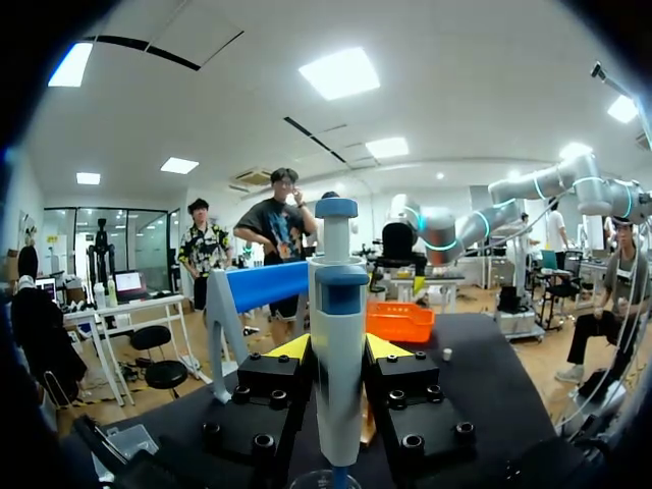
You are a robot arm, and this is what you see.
Could you estimate how far the spot at x=181, y=360 is from the camera, in metres? A rough figure will do. Roughly 1.5 m
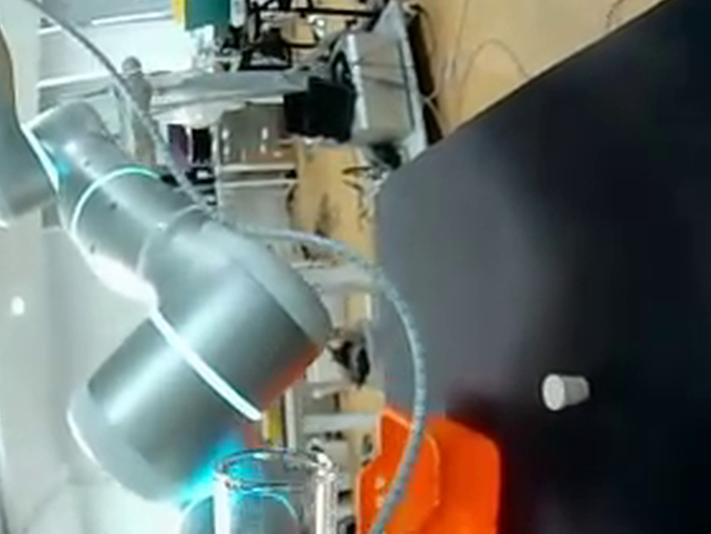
Could you estimate how far the spot at x=504, y=213 is from the camera, in metres? A rough figure will do. Roughly 0.4 m
